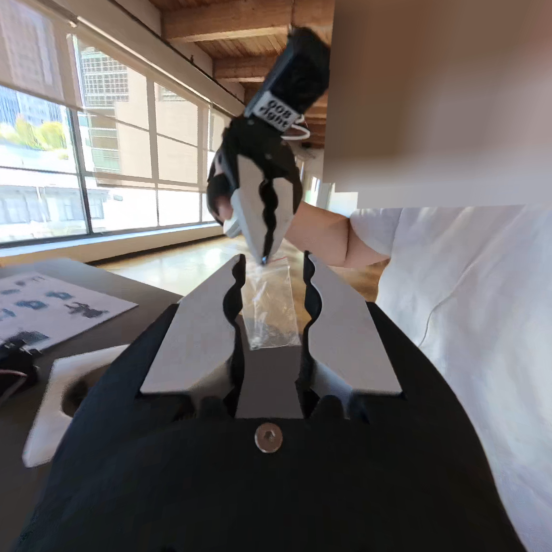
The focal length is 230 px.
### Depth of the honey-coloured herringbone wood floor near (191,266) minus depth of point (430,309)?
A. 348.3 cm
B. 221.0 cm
A.

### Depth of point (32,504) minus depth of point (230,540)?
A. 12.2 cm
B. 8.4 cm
A.

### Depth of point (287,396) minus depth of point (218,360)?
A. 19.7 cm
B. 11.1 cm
A.

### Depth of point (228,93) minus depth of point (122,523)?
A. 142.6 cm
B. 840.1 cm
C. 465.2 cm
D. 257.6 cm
C.

